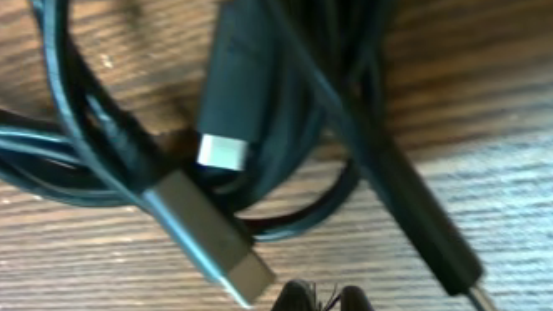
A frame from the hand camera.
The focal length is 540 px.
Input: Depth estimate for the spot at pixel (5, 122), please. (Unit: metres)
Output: 0.134
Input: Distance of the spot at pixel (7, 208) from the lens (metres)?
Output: 0.173
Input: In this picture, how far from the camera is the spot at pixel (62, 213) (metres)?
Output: 0.164
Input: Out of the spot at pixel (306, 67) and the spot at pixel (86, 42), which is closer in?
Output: spot at pixel (306, 67)
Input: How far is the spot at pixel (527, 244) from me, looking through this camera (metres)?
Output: 0.108
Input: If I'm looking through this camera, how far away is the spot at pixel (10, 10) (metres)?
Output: 0.133
